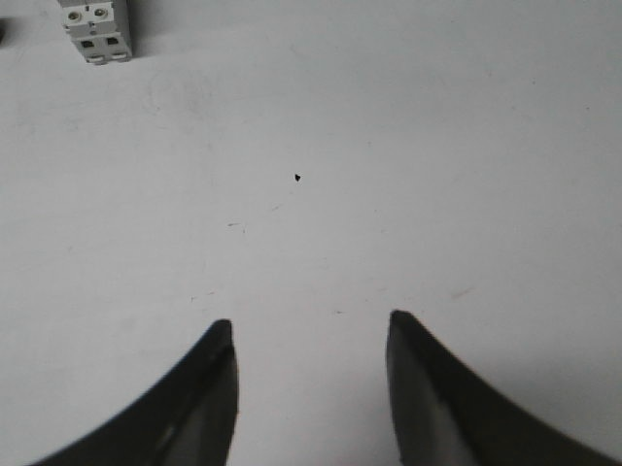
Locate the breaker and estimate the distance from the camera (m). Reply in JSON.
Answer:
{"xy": [95, 27], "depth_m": 0.338}

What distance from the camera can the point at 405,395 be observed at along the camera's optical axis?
0.318 ft

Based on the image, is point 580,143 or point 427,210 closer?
point 427,210

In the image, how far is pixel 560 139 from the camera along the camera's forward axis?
0.37 metres

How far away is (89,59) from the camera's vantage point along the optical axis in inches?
14.52

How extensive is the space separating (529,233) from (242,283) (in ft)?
0.68

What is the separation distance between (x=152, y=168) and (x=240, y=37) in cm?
13.2

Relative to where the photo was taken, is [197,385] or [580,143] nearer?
[197,385]

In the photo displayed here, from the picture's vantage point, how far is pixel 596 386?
0.31 meters

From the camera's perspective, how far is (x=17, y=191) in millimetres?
337

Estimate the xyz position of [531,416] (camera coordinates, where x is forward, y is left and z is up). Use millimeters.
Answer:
(71, -33, -29)

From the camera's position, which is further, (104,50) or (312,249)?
(104,50)

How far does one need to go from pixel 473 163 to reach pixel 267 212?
0.16 meters

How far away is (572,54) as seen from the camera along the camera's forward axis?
40.0cm

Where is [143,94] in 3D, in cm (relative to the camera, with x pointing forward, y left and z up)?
(36.7, 12.5, 9.7)

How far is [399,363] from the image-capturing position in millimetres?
100

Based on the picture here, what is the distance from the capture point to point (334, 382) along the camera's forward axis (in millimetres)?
305

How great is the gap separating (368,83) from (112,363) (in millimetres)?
274
